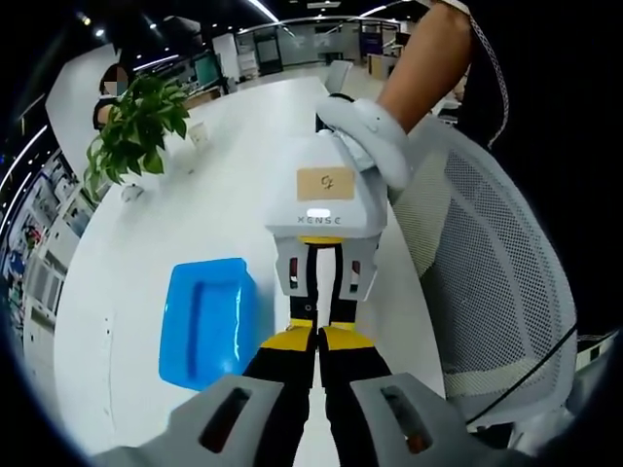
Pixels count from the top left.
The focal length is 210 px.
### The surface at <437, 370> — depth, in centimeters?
Approximately 17.6 cm.

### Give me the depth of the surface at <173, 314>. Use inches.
Maybe 8.5 in.

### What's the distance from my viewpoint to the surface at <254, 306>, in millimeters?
254 mm, roughly.

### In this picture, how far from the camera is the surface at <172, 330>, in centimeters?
Roughly 20.4 cm from the viewpoint.

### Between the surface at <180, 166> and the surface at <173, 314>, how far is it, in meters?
About 0.537 m apart.

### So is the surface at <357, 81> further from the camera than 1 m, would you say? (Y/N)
Y

